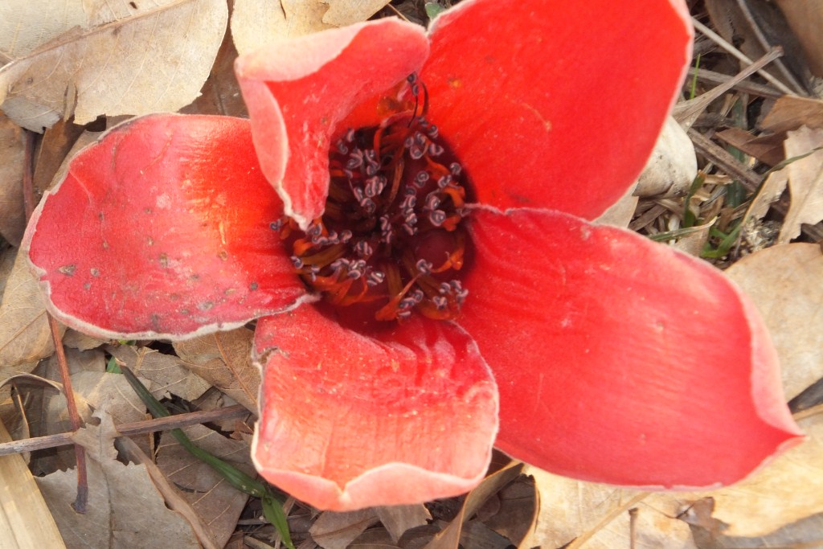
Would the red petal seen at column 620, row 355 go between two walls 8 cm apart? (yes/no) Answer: yes
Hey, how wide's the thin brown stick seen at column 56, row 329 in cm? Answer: about 0.3 cm
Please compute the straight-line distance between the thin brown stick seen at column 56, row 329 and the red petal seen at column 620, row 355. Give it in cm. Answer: about 15.3 cm
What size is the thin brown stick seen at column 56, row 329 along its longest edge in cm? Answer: about 10.4 cm
